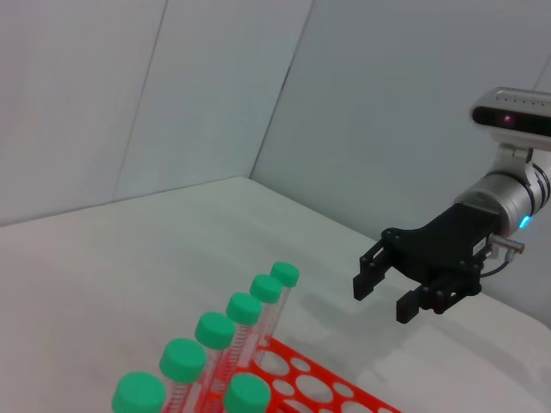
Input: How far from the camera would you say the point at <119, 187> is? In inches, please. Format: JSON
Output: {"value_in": 26.6}
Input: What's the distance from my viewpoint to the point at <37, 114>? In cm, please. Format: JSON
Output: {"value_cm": 50.3}
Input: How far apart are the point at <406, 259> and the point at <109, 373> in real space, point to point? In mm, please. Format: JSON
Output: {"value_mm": 260}
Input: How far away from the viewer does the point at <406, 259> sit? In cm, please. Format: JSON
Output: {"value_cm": 45.9}
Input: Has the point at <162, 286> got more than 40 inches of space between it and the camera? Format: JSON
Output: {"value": false}
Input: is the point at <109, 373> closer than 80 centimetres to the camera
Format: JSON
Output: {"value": true}
